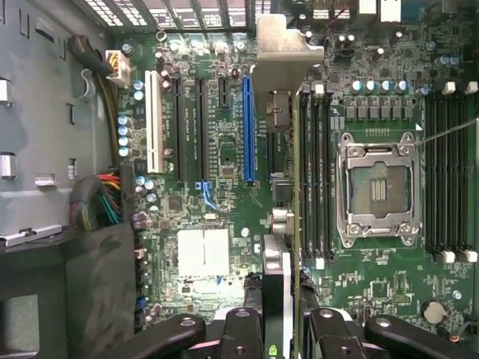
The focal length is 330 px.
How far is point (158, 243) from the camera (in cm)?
28.9
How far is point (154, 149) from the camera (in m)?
0.274
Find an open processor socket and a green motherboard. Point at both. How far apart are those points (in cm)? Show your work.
Open processor socket: at (375, 190), depth ≈ 29.1 cm
Green motherboard: at (207, 202), depth ≈ 27.5 cm
Gap across the image ≈ 14.8 cm
Depth gap = 29.1 - 27.5 = 1.6 cm
Total distance = sqrt(gap across the image^2 + depth gap^2) = sqrt(14.8^2 + 1.6^2) = 14.9 cm
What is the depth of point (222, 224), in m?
0.289
